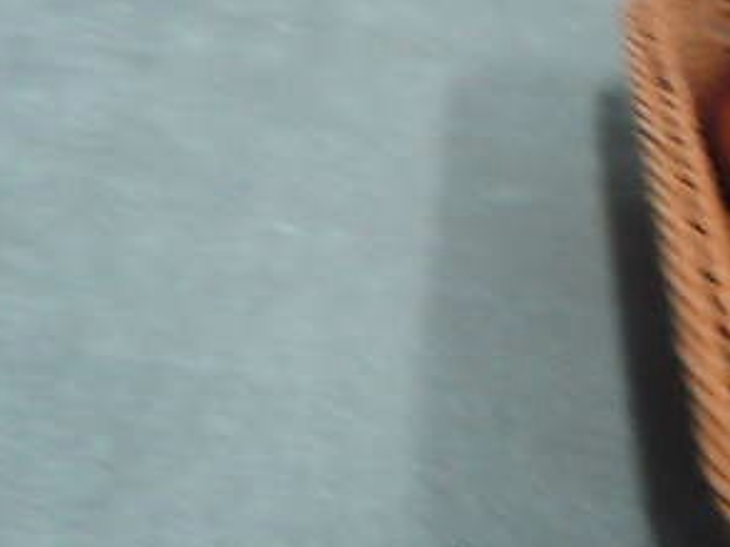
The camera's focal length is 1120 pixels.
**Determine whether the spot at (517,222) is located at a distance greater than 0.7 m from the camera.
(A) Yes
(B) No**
B

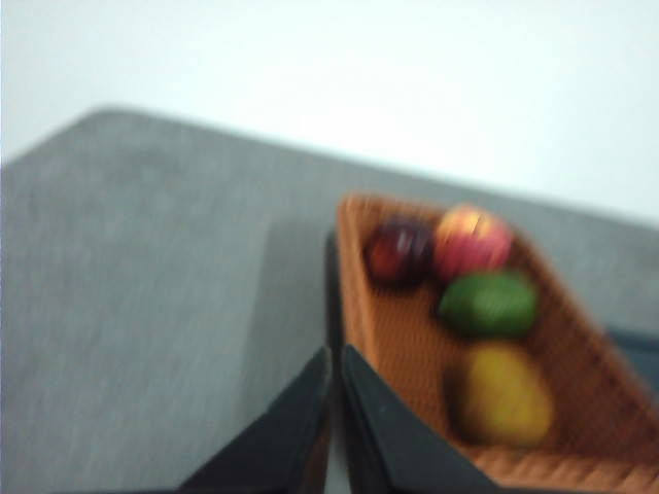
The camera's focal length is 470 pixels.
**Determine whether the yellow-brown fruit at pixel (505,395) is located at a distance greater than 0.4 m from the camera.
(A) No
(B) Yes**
A

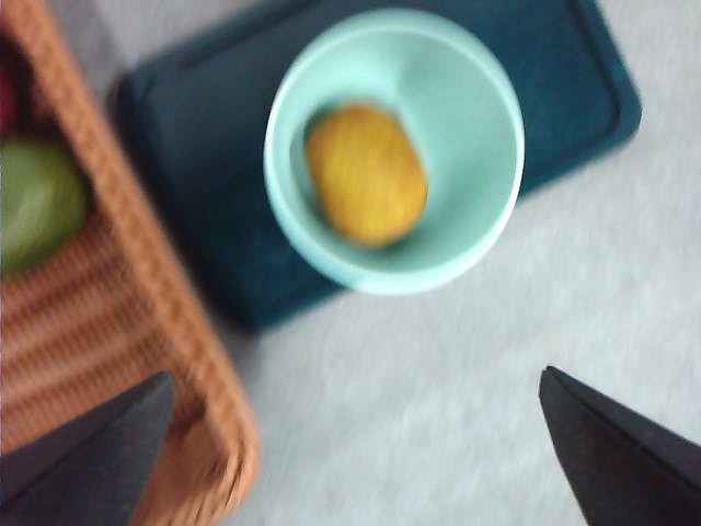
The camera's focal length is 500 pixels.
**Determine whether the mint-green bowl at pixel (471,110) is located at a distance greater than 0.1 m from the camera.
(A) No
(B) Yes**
B

